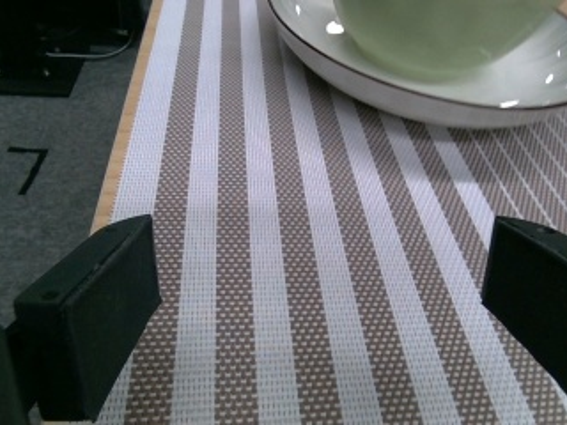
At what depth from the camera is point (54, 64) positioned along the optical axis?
123.0cm

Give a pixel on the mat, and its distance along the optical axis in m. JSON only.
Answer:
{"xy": [310, 264], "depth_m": 0.134}

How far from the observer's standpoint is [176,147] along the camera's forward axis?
16.3 centimetres

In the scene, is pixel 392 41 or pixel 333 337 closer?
pixel 333 337

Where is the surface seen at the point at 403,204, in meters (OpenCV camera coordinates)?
(0.049, -0.003, 0.157)

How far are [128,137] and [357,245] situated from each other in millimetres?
105

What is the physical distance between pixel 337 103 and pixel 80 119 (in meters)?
1.115

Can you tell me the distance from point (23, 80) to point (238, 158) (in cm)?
131.3

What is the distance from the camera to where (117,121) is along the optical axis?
3.678ft

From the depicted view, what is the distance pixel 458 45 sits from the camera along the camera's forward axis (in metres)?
0.168

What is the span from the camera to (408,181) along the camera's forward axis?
0.545 ft

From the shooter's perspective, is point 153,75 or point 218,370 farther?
point 153,75

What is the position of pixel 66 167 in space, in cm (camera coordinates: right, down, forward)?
(-55.9, -11.7, 99.1)

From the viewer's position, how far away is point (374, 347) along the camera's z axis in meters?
0.118

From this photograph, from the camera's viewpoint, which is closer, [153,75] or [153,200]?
[153,200]

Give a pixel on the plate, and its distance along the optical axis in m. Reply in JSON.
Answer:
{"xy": [479, 89], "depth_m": 0.212}

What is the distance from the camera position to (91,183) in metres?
0.968

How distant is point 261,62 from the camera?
0.697 ft

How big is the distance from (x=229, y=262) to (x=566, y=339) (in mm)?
93
